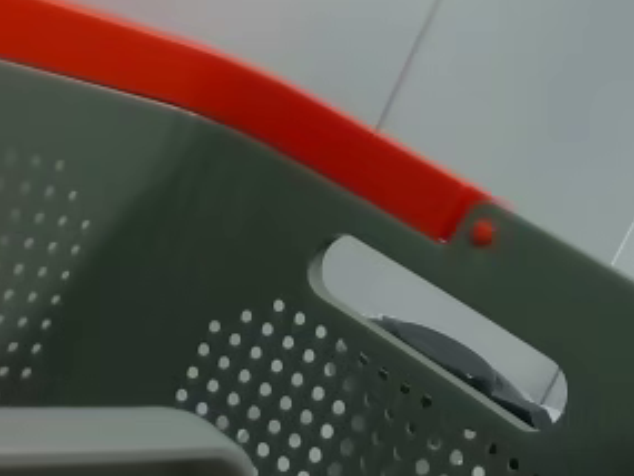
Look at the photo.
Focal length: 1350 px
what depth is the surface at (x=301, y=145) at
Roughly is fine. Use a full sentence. The estimated depth of the surface at (x=301, y=145) from the camera is 51 cm.
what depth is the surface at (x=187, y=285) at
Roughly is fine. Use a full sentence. The estimated depth of the surface at (x=187, y=285) from the camera is 52 cm.
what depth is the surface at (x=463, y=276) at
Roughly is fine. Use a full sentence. The estimated depth of the surface at (x=463, y=276) from the camera is 47 cm.
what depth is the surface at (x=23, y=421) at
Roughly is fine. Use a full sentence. The estimated depth of the surface at (x=23, y=421) from the camera is 15 cm.
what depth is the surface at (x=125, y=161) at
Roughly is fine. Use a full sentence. The estimated depth of the surface at (x=125, y=161) from the camera is 50 cm.
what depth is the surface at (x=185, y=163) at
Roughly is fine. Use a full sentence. The estimated depth of the surface at (x=185, y=163) from the camera is 52 cm.
